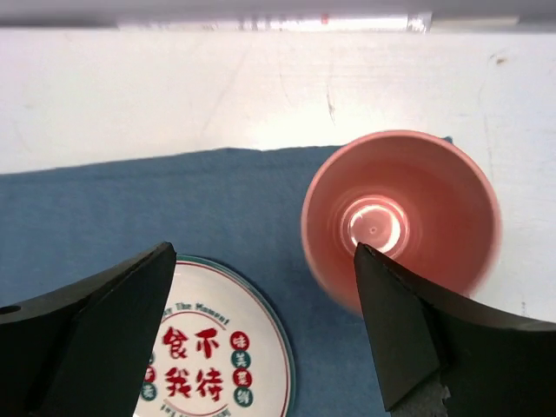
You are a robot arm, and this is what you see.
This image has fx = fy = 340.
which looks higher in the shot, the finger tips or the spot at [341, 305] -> The finger tips.
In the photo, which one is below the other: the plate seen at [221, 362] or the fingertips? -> The plate seen at [221, 362].
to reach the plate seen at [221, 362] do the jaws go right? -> No.
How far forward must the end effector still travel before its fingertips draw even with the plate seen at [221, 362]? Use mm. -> Approx. 7 mm.
